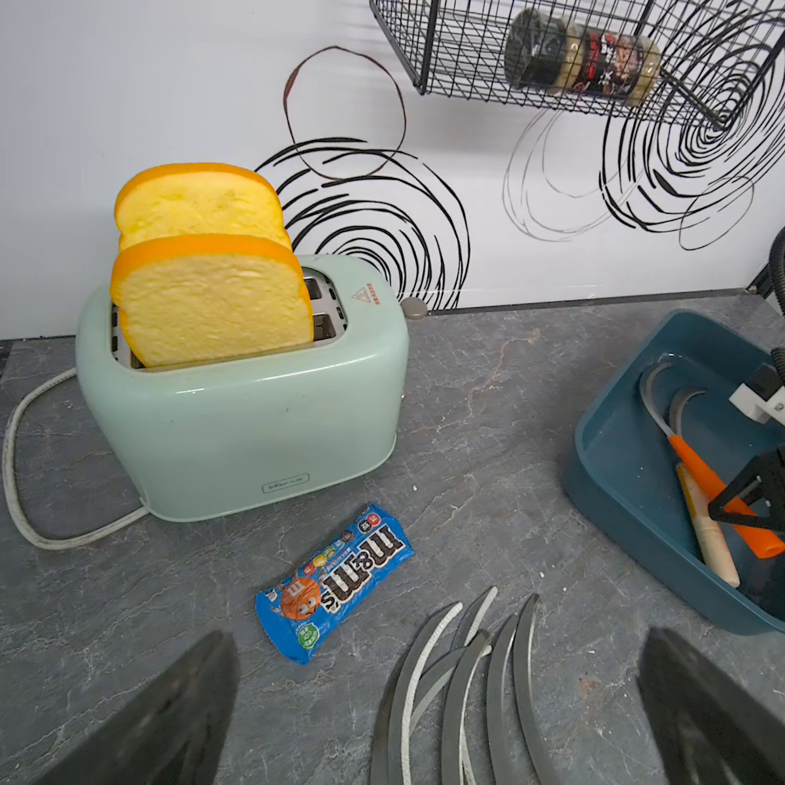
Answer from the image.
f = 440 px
the orange-handled sickle at pixel (x=765, y=543) L/R ... Right.
lateral move to align with the toaster at pixel (x=238, y=434) ... Left: 14 cm.
